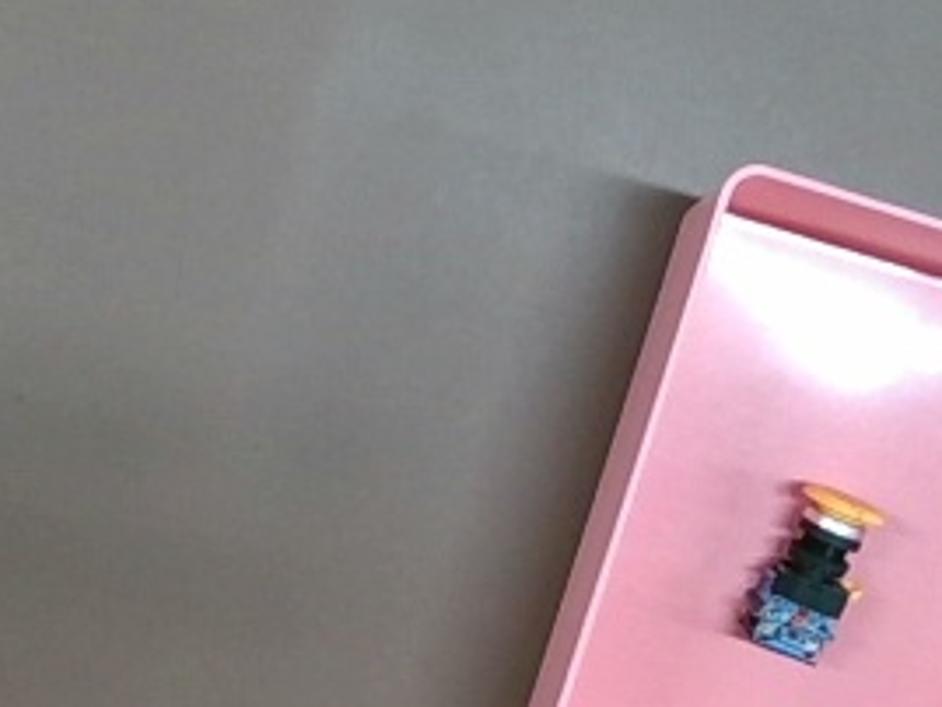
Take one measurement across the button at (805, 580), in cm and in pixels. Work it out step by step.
Actual size ≈ 7.9 cm
Opposite edges: (776, 653), (840, 494)
Size in the image = √((840 - 776)² + (653 - 494)²) = 171 px
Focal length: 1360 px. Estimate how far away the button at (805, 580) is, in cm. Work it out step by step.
Distance from the camera = focal length · actual size / size in the image = 1360 · 7.9 / 171 = 62.8 cm
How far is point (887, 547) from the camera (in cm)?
64.5
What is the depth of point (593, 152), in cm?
62.4
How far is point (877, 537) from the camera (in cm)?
64.5
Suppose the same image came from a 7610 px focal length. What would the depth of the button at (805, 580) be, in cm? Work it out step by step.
Distance from the camera = focal length · actual size / size in the image = 7610 · 7.9 / 171 = 351.6 cm
